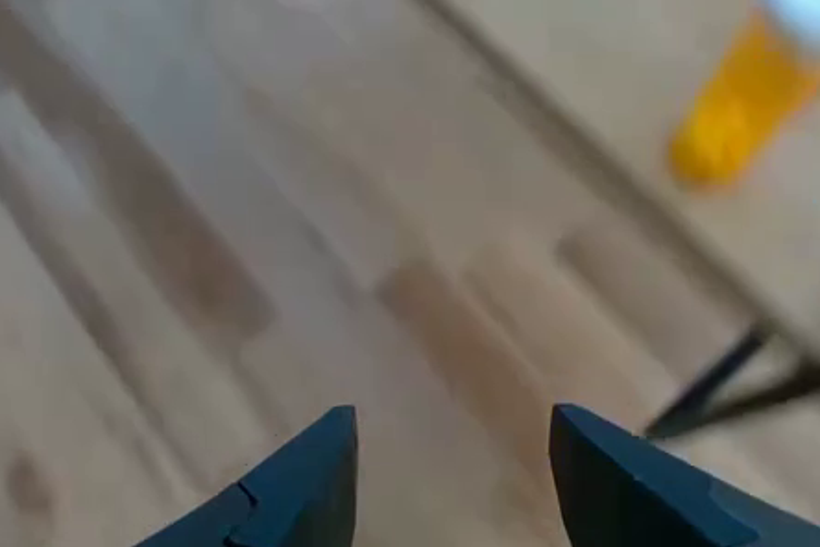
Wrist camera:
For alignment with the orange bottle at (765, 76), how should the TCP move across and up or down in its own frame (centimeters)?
Right 7.5 cm, then up 6.2 cm
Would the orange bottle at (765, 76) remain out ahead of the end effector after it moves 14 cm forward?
No
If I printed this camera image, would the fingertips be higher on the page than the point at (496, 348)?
No
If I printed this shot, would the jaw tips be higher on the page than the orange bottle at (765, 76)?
No
